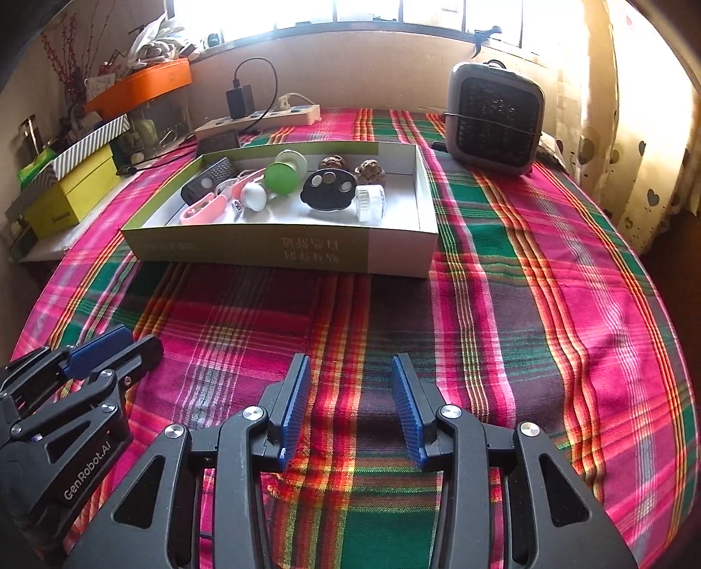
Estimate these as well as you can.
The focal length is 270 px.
Going by depth from the camera, is the point at <267, 96> the nearer one relative to the point at <139, 424>? True or false?
=> false
The point at <497, 112> — depth, in cm?
=> 21.4 cm
Which is farther from the spot the photo was taken from, the point at <405, 161> or the point at <363, 108>?
=> the point at <363, 108>
Can you see whether the point at <465, 103> or the point at <566, 283> is farther from the camera?
=> the point at <465, 103>
